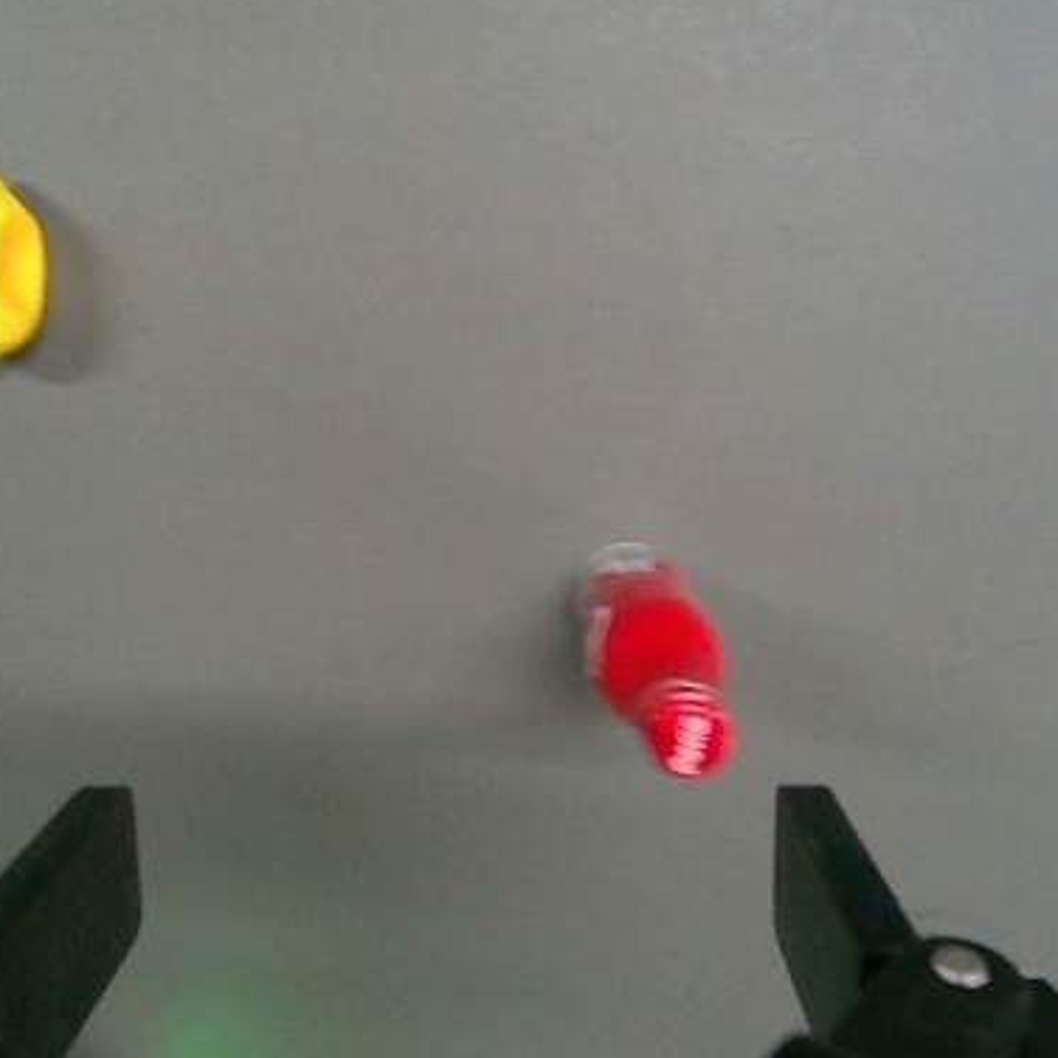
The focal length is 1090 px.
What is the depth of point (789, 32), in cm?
50.7
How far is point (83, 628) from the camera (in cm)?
52.6
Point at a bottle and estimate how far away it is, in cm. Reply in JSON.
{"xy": [657, 662], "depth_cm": 38.2}
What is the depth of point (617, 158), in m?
0.511
